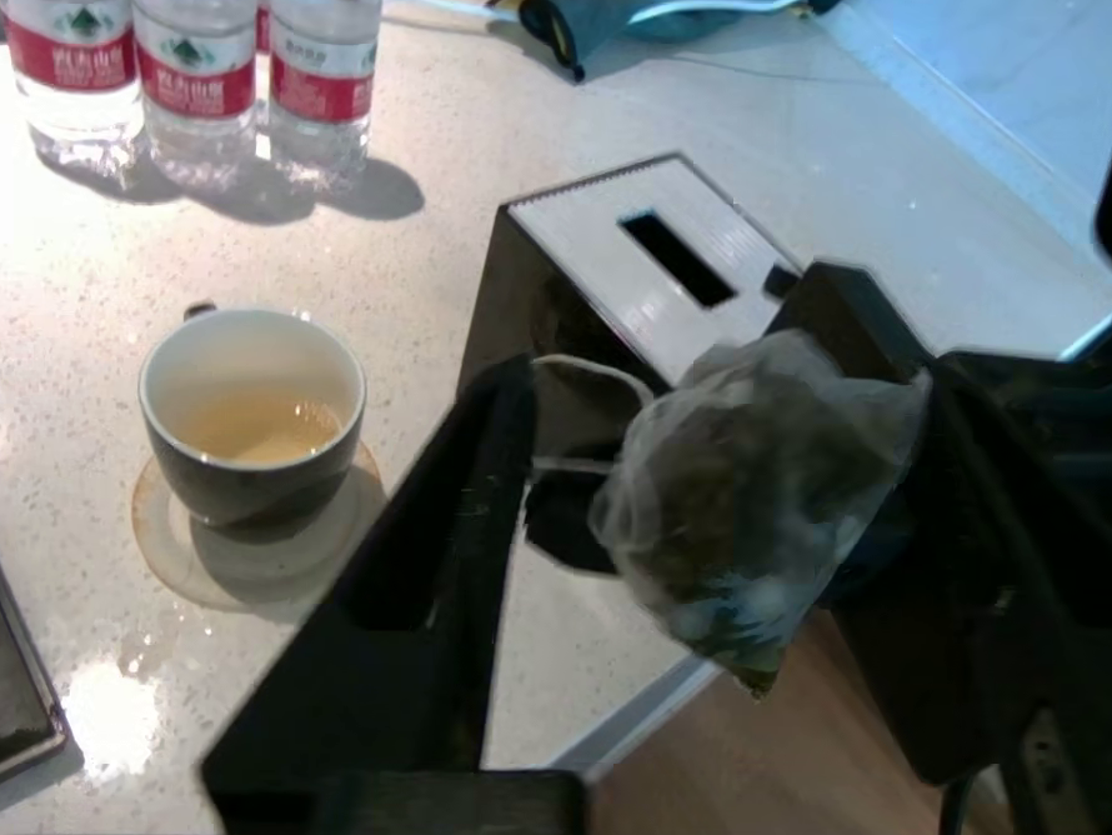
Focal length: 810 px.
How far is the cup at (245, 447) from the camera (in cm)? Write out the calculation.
Actual size ≈ 10.4 cm
Opposite edges: (237, 529), (260, 310)
Size in pixels = √((260 - 237)² + (529 - 310)²) = 220 px
Distance = focal length · actual size / size in pixels = 810 · 10.4 / 220 = 38.3 cm
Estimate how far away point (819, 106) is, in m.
0.88
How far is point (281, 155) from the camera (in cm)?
55.0
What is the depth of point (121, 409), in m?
0.43
